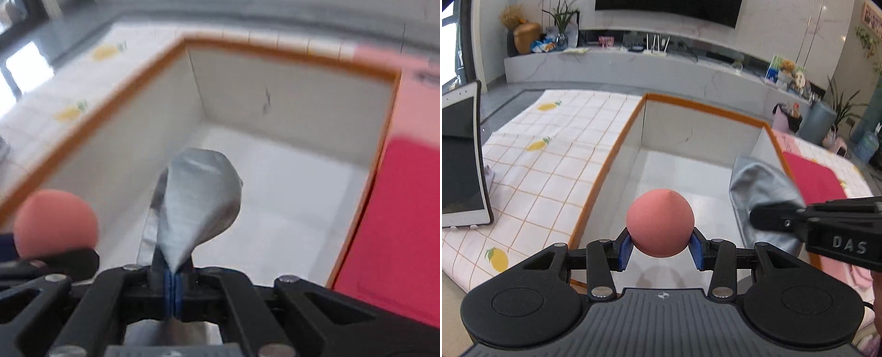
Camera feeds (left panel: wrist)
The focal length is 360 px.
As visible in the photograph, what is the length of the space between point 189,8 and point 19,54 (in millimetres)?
1093

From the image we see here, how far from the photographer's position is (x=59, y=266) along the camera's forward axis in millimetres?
160

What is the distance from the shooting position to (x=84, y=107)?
18.65 inches

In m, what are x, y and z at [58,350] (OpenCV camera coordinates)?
(-0.030, 0.034, 0.058)

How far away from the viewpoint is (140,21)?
1706 millimetres

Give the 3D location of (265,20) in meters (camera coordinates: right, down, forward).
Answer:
(0.218, -0.695, 1.462)

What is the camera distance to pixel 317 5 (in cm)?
148.7

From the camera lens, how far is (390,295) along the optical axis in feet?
0.453

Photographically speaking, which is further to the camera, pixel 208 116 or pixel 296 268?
pixel 208 116

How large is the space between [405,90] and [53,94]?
1.712 ft

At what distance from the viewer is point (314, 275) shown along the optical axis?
0.264 metres

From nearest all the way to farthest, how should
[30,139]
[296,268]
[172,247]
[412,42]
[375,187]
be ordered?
[172,247]
[375,187]
[296,268]
[30,139]
[412,42]

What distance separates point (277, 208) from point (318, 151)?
79 millimetres

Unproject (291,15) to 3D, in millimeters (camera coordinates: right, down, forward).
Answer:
(340, -725, 1460)

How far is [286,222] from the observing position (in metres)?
0.301

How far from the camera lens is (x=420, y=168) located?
18.0cm

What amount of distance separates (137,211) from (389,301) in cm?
25.2

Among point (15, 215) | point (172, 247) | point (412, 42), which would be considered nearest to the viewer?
point (172, 247)

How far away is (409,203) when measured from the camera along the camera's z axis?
0.547 feet

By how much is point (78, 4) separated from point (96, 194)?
97.07 inches

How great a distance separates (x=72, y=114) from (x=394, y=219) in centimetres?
43.8

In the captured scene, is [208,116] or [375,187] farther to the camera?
[208,116]
